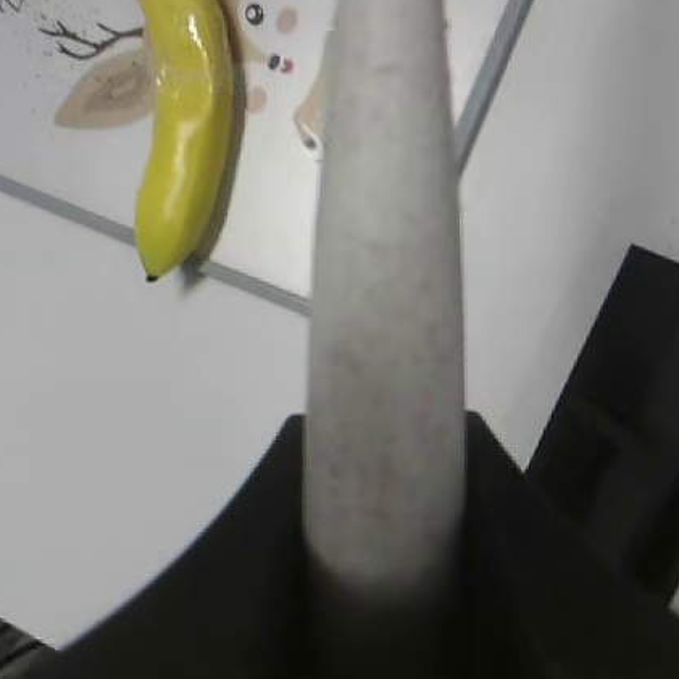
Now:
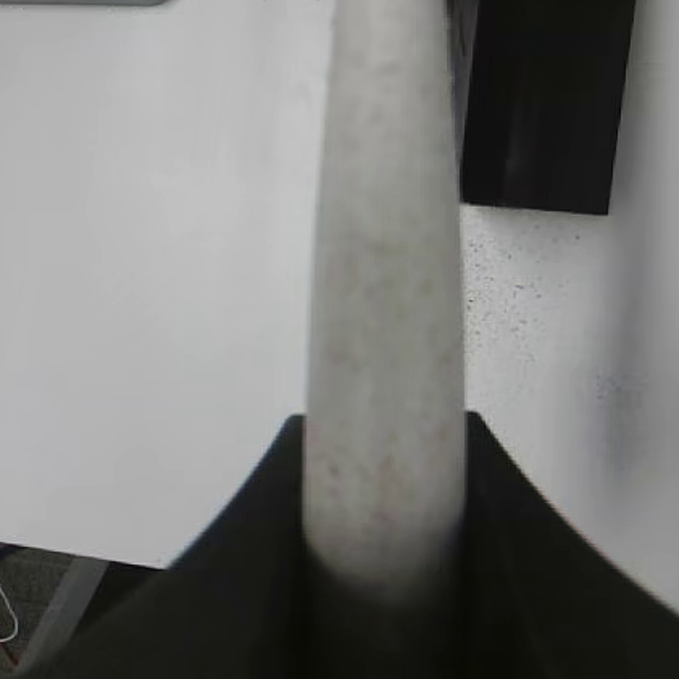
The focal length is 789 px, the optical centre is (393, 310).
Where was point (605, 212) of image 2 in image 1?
hidden
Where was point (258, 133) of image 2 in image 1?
hidden
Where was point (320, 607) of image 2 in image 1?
on the gripper
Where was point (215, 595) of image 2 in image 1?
on the gripper
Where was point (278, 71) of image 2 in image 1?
hidden
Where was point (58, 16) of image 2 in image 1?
[299, 324]
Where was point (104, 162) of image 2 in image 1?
hidden
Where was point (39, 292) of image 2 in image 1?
[209, 509]
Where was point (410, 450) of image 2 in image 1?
moved
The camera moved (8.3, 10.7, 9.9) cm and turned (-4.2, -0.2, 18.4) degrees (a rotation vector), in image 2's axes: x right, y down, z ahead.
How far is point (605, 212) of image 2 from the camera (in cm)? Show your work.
Match in image 1: hidden, so can't triangulate
Depth ≈ 28.2 cm
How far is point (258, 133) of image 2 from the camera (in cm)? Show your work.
Match in image 1: hidden, so can't triangulate
Depth ≈ 30.3 cm
